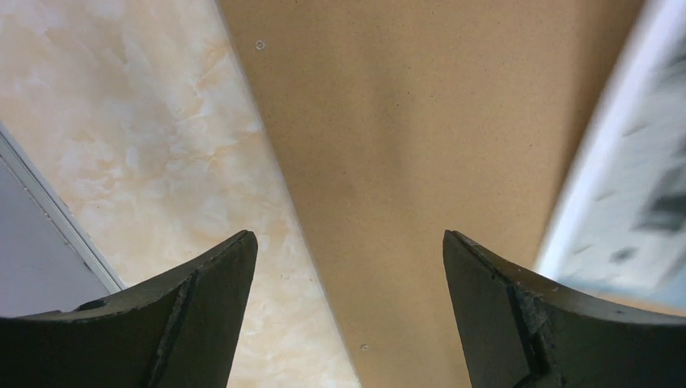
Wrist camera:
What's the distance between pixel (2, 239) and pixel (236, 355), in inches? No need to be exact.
Close to 7 inches.
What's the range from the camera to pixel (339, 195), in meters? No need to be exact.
Pixel (339, 195) sits about 0.21 meters away.
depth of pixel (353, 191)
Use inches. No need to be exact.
Somewhere near 8 inches.
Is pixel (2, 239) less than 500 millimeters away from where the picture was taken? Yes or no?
Yes.
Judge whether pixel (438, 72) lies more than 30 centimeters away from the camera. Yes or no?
No.
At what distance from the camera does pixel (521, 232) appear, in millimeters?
It's about 226 millimeters away.
